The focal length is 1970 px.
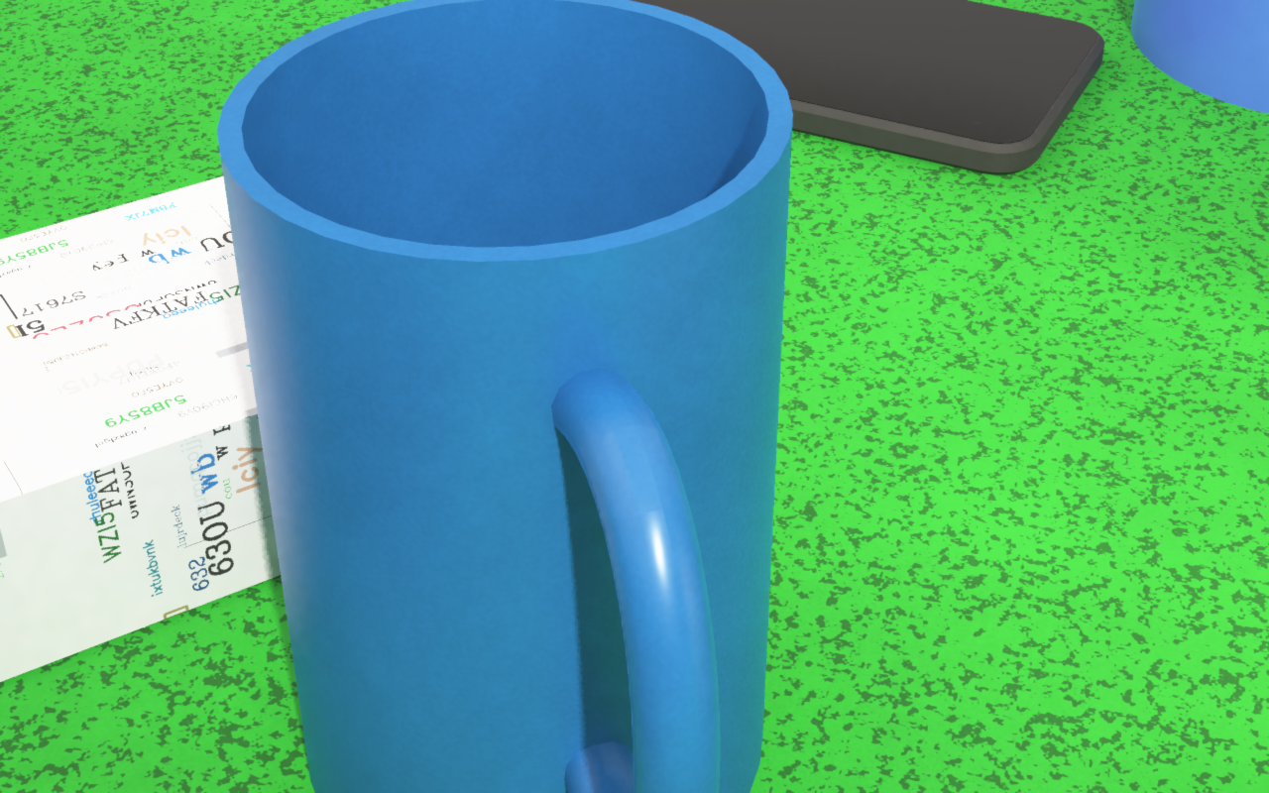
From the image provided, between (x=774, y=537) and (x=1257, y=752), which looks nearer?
(x=1257, y=752)

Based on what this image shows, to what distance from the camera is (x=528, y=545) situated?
244 mm

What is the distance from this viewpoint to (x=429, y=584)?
0.820ft

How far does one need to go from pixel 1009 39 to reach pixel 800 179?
80 mm

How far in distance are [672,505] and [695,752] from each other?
2.8 centimetres

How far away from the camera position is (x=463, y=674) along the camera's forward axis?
0.846 ft

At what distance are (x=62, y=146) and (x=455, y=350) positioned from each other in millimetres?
274

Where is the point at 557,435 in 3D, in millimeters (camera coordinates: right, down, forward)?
(-9, 5, 235)

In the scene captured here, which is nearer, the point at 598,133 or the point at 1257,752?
the point at 598,133

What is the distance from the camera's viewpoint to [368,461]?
9.52 inches

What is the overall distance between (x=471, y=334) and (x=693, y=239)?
2.8 centimetres

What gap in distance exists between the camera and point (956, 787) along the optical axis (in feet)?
0.99

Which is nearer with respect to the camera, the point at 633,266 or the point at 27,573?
the point at 633,266

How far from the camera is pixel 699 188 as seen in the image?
0.919ft

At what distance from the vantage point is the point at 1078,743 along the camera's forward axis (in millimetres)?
311

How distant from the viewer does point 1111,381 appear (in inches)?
15.37

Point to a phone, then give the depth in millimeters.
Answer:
(918, 72), 481 millimeters

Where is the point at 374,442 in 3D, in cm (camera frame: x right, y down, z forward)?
(-3.2, 0.6, 23.9)
